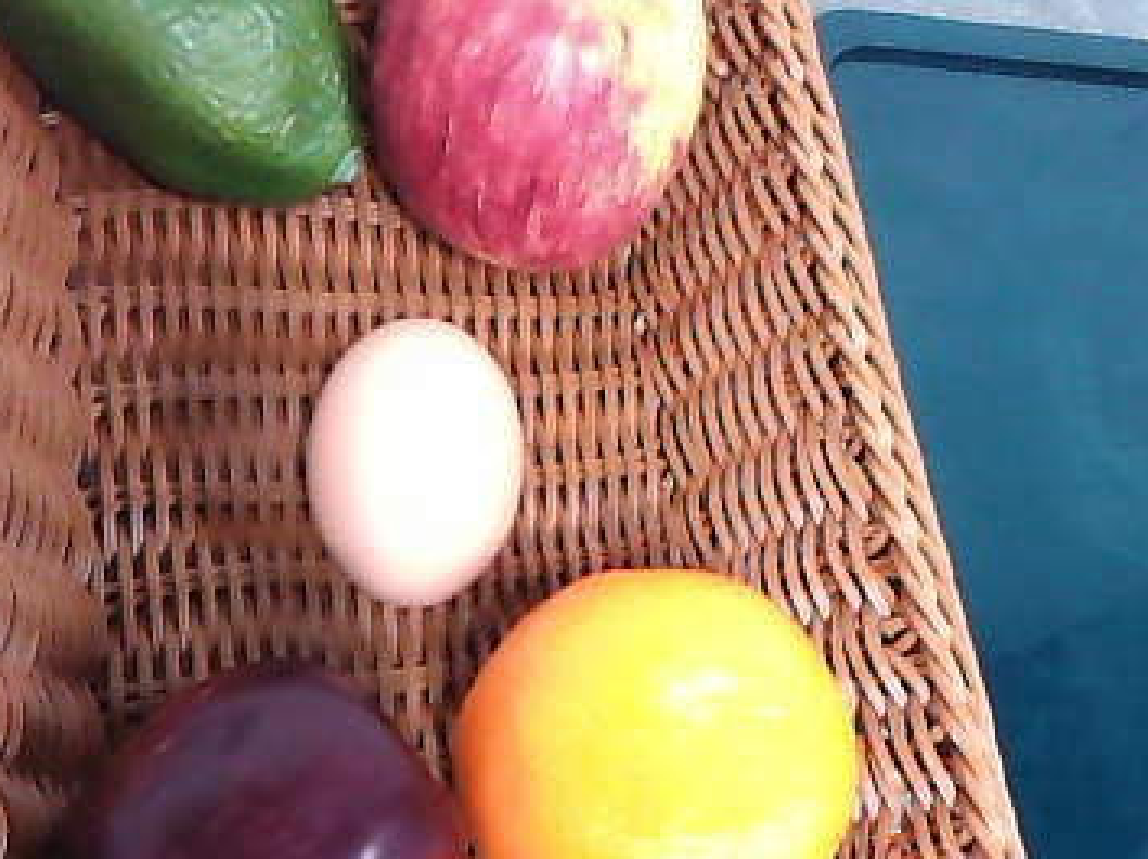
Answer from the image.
Input: What's the minimum gripper opening that fits around the egg located at x=414, y=463?
a. 35.6 cm
b. 17.5 cm
c. 8.6 cm
d. 4.2 cm
Output: d.
